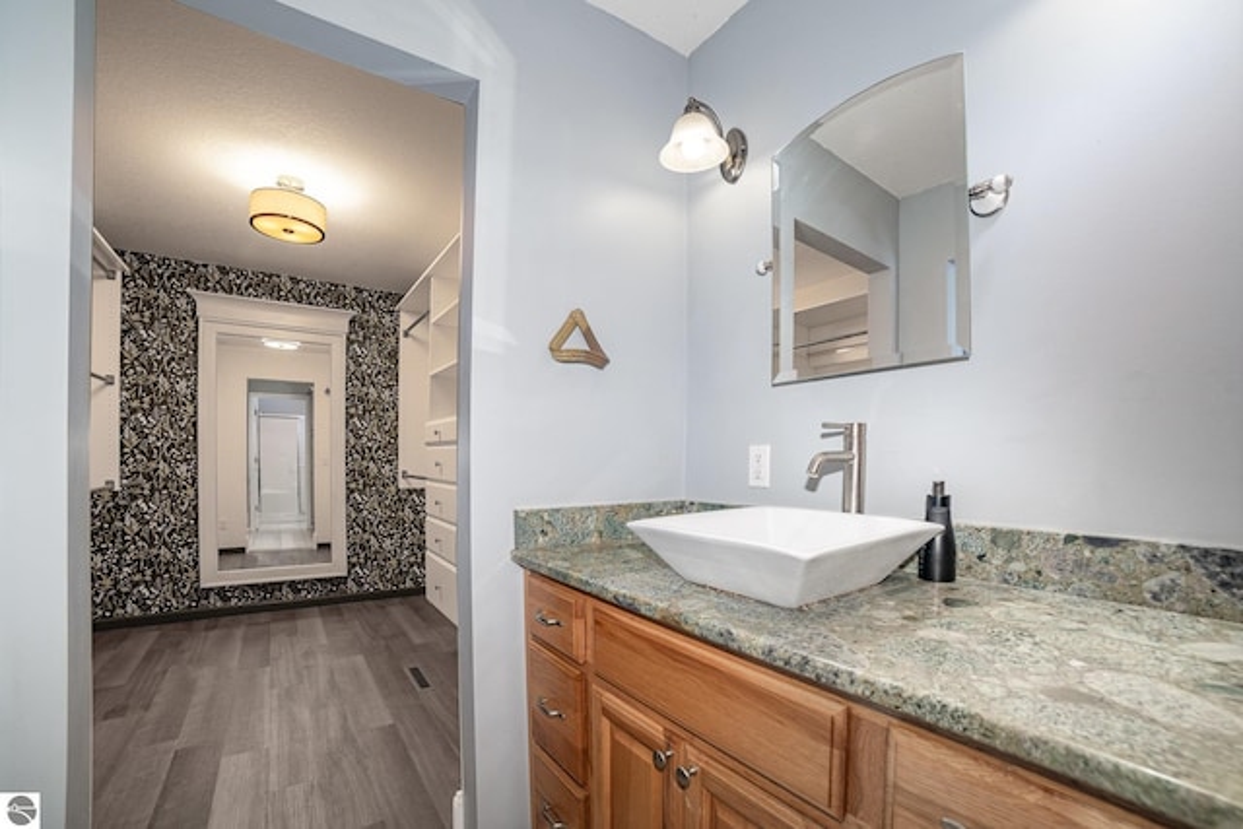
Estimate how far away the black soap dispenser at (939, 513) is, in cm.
100.2
